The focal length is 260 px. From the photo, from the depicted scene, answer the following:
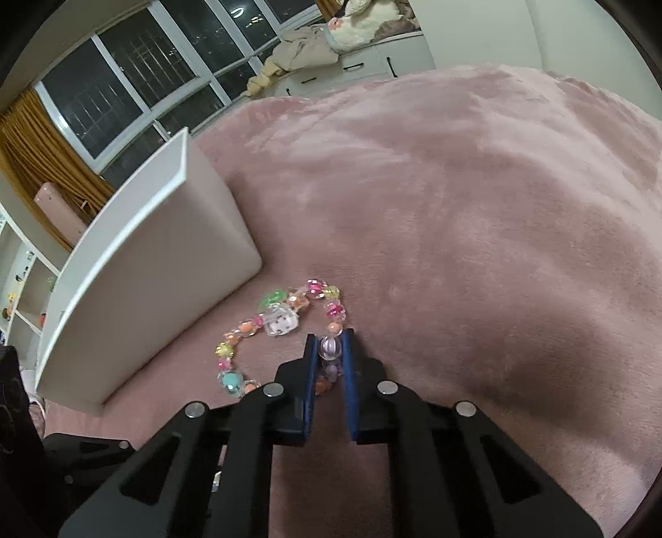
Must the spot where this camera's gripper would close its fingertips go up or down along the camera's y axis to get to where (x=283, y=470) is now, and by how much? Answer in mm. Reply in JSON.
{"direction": "down", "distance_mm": 50}

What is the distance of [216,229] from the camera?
5.72 inches

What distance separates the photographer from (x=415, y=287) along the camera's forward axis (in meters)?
0.108

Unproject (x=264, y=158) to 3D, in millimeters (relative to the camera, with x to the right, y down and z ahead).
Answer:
(-80, -139, 274)

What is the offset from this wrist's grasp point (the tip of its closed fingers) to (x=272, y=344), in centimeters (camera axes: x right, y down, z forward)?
(-3.3, 0.1, 0.3)

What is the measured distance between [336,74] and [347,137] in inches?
53.83

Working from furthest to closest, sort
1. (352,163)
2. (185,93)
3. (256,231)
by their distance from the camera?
(185,93) → (256,231) → (352,163)

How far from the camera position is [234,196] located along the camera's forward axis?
10.26 inches

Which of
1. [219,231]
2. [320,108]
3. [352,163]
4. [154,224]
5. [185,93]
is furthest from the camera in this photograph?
[185,93]

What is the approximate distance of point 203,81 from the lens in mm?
1632

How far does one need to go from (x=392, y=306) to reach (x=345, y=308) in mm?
24

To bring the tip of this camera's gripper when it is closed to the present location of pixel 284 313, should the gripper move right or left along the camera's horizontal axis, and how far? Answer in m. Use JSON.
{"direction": "left", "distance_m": 0.027}

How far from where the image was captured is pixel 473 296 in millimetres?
90

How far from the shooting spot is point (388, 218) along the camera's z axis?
131 mm

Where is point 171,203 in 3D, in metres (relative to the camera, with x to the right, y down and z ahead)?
(-0.088, -0.039, 0.116)

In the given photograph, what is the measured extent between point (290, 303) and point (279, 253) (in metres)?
0.045

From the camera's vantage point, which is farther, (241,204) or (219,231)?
(241,204)

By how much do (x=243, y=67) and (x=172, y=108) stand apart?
0.887 meters

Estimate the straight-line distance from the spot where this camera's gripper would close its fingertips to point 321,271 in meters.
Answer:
0.041

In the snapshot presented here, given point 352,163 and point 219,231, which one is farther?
point 352,163

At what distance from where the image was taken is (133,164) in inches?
58.94

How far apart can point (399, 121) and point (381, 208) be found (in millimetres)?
109

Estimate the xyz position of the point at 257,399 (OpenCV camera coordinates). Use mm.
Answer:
(-24, 41, 73)

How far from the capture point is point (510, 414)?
6.4 centimetres

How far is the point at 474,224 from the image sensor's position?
0.327 feet

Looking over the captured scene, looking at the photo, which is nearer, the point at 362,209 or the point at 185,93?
the point at 362,209

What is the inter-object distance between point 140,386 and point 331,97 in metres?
0.489
